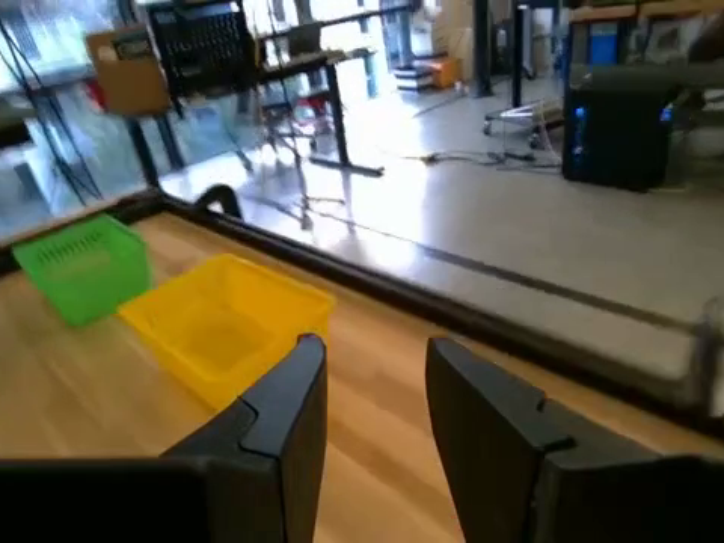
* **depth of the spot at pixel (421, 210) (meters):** 2.85
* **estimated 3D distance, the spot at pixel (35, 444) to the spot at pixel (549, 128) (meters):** 3.77
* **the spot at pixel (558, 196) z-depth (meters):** 2.77
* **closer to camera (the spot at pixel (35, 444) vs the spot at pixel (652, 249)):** spot at pixel (35, 444)
